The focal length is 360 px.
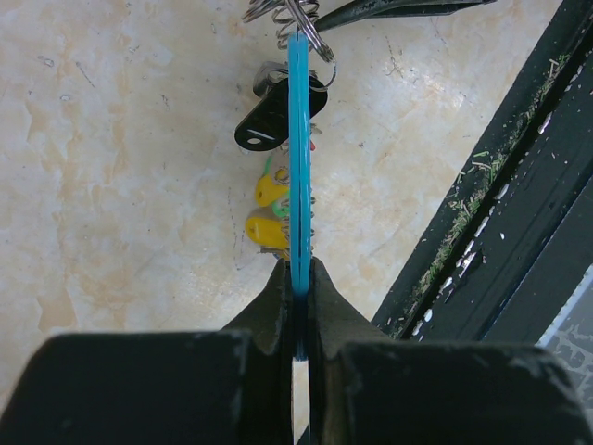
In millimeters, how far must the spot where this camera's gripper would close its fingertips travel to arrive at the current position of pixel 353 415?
117

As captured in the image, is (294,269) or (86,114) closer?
(294,269)

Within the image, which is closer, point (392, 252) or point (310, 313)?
point (310, 313)

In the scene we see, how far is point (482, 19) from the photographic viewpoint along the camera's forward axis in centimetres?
27.0

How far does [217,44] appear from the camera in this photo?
0.255 metres

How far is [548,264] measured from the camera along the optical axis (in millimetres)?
319

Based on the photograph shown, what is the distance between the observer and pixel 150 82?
0.839 ft

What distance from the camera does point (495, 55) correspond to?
277 millimetres

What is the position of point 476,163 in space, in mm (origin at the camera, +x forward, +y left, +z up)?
(314, -153, 52)

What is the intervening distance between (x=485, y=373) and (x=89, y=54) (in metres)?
0.300

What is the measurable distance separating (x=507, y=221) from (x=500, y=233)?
0.038ft

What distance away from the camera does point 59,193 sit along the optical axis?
267mm

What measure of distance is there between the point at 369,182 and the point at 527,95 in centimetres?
15.8

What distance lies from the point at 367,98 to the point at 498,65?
0.107 meters

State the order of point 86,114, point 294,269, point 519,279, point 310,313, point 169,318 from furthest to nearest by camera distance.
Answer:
point 519,279 → point 169,318 → point 86,114 → point 294,269 → point 310,313

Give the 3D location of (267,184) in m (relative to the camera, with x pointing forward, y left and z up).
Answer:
(0.273, 0.026, 0.029)

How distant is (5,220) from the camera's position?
26.7cm

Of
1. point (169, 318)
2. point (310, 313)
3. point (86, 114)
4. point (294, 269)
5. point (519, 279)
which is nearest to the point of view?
point (310, 313)

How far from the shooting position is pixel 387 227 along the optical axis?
0.302 metres

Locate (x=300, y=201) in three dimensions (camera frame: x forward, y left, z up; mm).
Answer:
(106, 0, 6)

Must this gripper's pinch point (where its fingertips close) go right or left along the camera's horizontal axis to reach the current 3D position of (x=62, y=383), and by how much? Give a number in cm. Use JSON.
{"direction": "left", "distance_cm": 2.2}

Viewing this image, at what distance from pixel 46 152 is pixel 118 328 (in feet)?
0.483

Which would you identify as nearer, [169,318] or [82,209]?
[82,209]

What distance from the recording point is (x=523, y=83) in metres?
0.300

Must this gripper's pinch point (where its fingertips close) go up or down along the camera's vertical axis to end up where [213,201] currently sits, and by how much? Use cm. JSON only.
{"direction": "up", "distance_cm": 3.6}

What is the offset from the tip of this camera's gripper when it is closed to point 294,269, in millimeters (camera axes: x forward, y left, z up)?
(-36, 3, 5)

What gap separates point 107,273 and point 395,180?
0.241m
